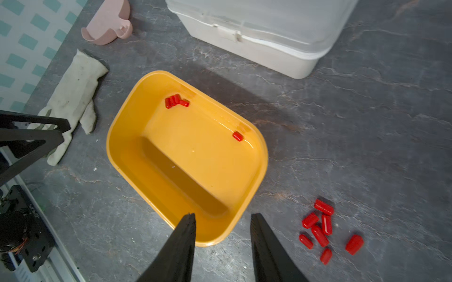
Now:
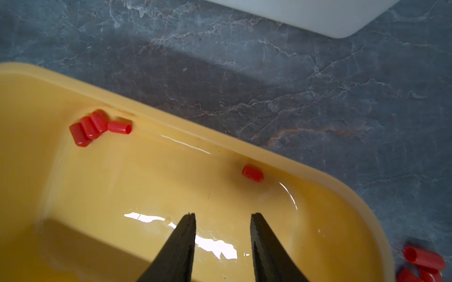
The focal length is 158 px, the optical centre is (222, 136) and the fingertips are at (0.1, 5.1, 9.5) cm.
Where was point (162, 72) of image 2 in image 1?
[208, 82]
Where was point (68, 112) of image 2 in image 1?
[166, 92]
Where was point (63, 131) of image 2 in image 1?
[162, 100]
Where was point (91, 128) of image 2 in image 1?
[173, 101]
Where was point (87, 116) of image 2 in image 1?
[173, 95]
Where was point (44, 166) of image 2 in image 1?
[152, 112]
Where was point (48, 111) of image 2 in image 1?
[161, 90]
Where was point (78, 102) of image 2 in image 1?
[171, 89]
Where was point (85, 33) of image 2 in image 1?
[180, 61]
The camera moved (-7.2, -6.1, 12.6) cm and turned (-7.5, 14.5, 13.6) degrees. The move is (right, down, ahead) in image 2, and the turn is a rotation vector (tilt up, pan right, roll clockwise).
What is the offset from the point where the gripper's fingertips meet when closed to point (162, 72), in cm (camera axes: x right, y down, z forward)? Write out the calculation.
In image 1: (208, 82)
Lens distortion: small, but non-square pixels can throw off triangulation
Depth by eye ≈ 14.4 cm
Right of the camera ≈ -5.4 cm
Down from the camera ≈ -5.4 cm
Offset = (right, down, depth) - fingertips = (-5.4, -5.4, 14.4) - (0.1, 5.1, 9.5) = (-5.5, -10.5, 4.9) cm
Is that point where the fingertips would close? no
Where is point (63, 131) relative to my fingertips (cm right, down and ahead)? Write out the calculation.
In image 1: (162, 100)
Lens distortion: small, but non-square pixels can throw off triangulation
Depth by eye ≈ 13.5 cm
Right of the camera = (x - centre x) · depth / focal length = (63 - 222) · 13.5 / 158 = -13.6 cm
Down from the camera = (y - centre y) · depth / focal length = (131 - 136) · 13.5 / 158 = -0.4 cm
Offset = (right, down, depth) - fingertips = (-13.6, -0.4, 13.5) - (0.1, 5.1, 9.5) = (-13.7, -5.5, 4.0) cm
Is that point where the fingertips would close? no
